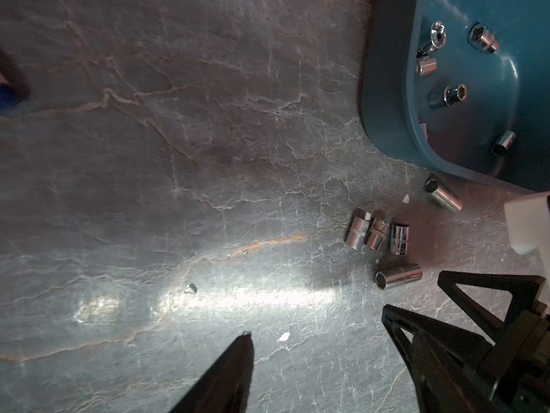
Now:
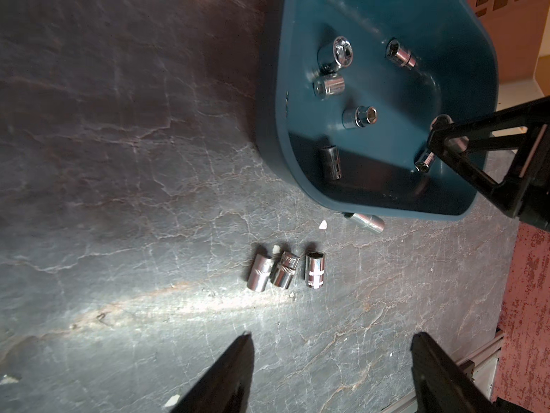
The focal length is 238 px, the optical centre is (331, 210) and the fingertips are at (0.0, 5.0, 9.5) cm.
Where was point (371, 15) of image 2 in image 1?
[459, 2]
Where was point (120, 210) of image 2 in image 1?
[264, 167]
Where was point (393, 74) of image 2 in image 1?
[474, 58]
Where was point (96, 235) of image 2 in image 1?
[248, 185]
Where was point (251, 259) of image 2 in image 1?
[349, 222]
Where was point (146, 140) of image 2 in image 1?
[284, 111]
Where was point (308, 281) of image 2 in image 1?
[392, 249]
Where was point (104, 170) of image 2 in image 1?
[257, 133]
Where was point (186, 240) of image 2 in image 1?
[304, 197]
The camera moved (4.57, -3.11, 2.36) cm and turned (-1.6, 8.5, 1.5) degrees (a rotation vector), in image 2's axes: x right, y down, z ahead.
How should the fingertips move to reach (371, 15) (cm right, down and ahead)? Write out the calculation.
Match in image 1: (459, 2)
Lens distortion: small
Corrected for the turn = (459, 2) rotated by (1.6, -8.5, -1.5) degrees = (414, 1)
Parallax in x = 414 − 371 = 43 px
Pixels from centre = 414 − 331 = 83 px
Depth = (focal length × move right − pixels from centre × move ahead) ÷ parallax = (238 × 4.57 − 83 × 2.36) ÷ 43 = (1087.66 − 195.88) ÷ 43 = 891.78 ÷ 43 = 20.7 cm
Right of the camera ≈ 3.5 cm
Down from the camera ≈ -15.9 cm
From the fingertips = (right, down, depth) − fingertips = (3.5, -15.9, 20.7) − (0.0, 5.0, 9.5) = (3.5, -20.9, 11.2) cm
Between the fingers? no
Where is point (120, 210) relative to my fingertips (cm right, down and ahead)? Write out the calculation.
Match in image 1: (264, 167)
Lens distortion: small
Corrected for the turn = (264, 167) rotated by (1.6, -8.5, -1.5) degrees = (222, 160)
Parallax in x = 222 − 120 = 102 px
Pixels from centre = 222 − 331 = -109 px
Depth = (focal length × move right − pixels from centre × move ahead) ÷ parallax = (238 × 4.57 − (-109) × 2.36) ÷ 102 = (1087.66 − (-257.24)) ÷ 102 = 1344.9 ÷ 102 = 13.2 cm
Right of the camera = (x − centre x) × depth ÷ focal length = (120 − 331) × 13.2 ÷ 238 = -11.7 cm
Down from the camera = (y − centre y) × depth ÷ focal length = (210 − 210) × 13.2 ÷ 238 = 0.0 cm
From the fingertips = (right, down, depth) − fingertips = (-11.7, 0.0, 13.2) − (0.0, 5.0, 9.5) = (-11.7, -5.0, 3.7) cm
Between the fingers? no
